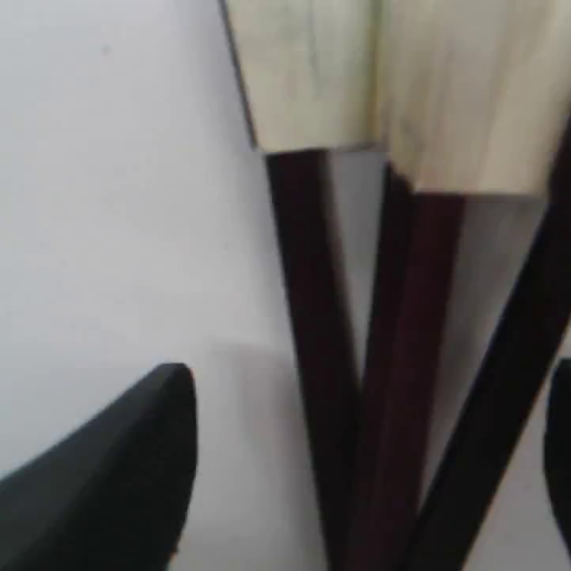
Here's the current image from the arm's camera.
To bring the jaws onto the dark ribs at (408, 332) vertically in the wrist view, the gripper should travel 19 millimeters up.
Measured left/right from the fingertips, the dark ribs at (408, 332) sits 6 millimeters right.
